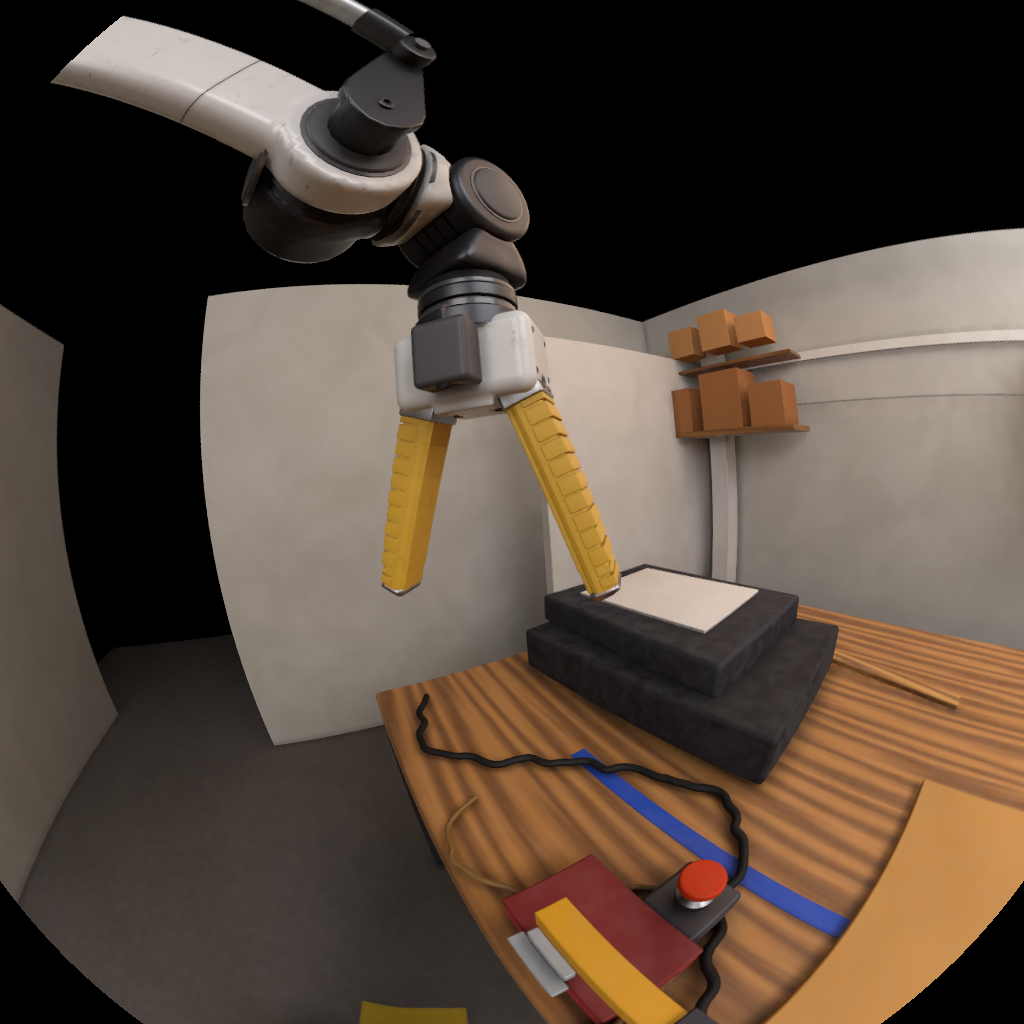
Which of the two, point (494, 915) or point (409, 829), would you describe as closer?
point (494, 915)

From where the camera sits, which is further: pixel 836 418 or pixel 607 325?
pixel 607 325

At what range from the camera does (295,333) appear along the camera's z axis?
4.960 feet

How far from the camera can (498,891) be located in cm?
34.5

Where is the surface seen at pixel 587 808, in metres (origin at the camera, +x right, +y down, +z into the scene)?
(0.128, 0.504, 0.501)

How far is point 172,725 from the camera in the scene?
1470 millimetres

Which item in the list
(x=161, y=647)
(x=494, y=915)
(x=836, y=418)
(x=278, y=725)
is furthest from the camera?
(x=161, y=647)

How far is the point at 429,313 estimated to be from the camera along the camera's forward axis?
0.20 meters

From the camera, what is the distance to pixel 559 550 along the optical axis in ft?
5.74

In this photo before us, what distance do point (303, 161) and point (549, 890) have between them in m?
0.68

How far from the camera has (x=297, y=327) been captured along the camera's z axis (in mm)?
1512

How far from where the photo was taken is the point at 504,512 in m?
2.11

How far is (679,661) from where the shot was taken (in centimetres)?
65.0

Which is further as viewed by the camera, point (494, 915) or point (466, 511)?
point (466, 511)

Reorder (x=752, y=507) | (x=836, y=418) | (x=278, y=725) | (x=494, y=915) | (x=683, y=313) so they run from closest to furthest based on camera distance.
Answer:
(x=494, y=915), (x=836, y=418), (x=278, y=725), (x=752, y=507), (x=683, y=313)

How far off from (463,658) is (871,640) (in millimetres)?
1949

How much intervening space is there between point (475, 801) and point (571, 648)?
0.44 m

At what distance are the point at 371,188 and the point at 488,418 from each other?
1.94 meters

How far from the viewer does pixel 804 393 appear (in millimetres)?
1592

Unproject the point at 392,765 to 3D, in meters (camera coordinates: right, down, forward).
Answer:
(-0.582, 1.234, 1.504)

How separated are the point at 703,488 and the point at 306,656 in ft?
8.32

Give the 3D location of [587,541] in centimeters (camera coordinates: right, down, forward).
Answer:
(4.1, 1.6, 20.2)

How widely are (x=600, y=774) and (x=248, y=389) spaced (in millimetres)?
1966
